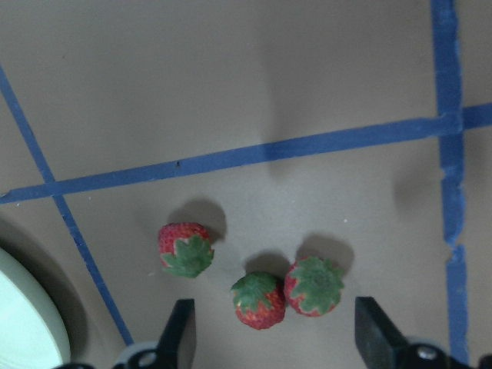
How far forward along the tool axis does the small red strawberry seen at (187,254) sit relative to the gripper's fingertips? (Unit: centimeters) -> 4.5
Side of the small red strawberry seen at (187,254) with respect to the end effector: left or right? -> left
